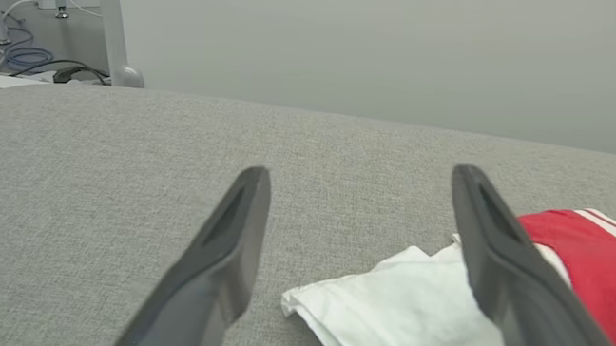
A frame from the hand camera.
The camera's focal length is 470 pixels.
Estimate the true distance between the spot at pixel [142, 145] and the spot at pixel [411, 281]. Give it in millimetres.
Looks like 230 mm.
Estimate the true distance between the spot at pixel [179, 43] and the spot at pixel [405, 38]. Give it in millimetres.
Looks like 323 mm.
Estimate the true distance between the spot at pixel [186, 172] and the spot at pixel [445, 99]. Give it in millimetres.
Looks like 440 mm.
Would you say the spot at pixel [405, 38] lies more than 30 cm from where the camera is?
Yes
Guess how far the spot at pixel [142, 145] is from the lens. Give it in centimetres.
Maybe 34.9 cm.
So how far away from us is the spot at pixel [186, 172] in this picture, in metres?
I'd estimate 0.324 m.
